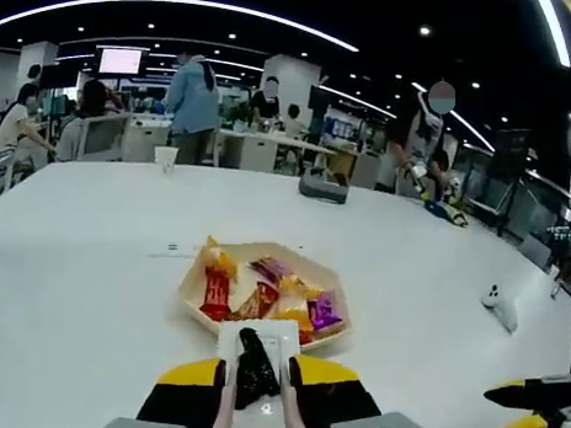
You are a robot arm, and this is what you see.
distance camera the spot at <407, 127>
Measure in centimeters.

around 140.7 centimeters

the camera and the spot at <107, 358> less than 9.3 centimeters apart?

no

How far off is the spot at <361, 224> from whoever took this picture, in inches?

around 27.9 inches

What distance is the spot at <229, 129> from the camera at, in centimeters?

around 291.7 centimeters

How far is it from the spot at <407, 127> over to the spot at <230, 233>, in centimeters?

around 139.0 centimeters

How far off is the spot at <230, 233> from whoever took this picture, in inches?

around 18.7 inches

